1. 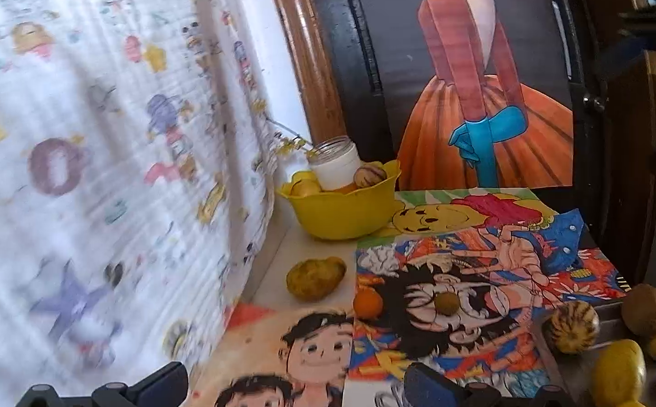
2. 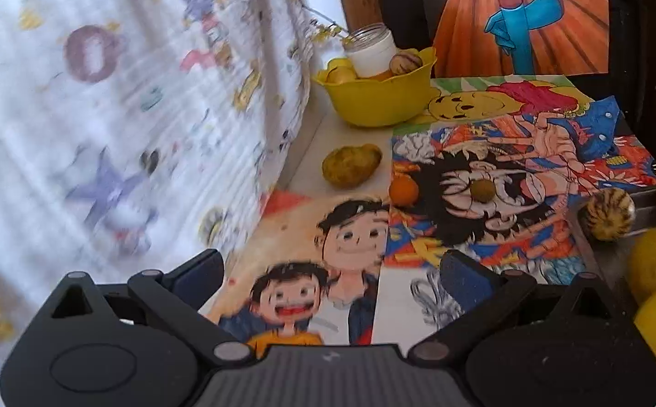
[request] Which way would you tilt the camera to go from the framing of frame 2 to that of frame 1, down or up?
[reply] up
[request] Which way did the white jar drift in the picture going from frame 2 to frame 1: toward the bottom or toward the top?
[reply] toward the bottom
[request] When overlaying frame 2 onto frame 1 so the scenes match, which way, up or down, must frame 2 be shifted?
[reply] down
